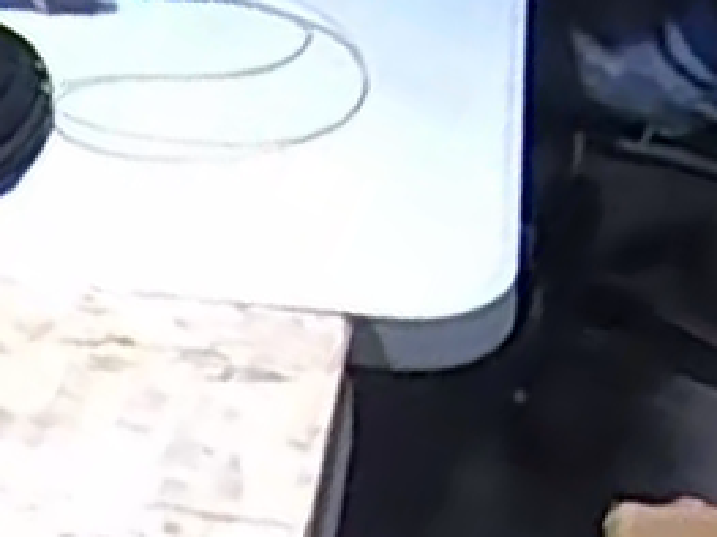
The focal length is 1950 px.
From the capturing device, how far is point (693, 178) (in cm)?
241.9

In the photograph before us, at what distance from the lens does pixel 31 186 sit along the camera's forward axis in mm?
1338

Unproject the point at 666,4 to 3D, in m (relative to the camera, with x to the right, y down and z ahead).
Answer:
(0.333, -0.289, 2.163)

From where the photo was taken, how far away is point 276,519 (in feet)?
3.23

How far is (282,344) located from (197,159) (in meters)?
0.29

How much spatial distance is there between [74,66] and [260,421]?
49.2cm

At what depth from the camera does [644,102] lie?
2.04m

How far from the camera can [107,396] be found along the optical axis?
1072 millimetres

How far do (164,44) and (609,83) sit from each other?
625 millimetres

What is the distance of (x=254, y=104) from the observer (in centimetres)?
143.1

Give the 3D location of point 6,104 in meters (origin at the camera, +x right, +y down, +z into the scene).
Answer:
(-0.242, -0.112, 1.326)

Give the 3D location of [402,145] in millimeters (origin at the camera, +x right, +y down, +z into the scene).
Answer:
(32, -92, 1476)

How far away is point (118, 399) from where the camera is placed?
1.07 m

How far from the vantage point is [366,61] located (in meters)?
1.53

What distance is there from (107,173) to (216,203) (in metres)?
0.08

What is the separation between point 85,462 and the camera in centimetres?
102.6
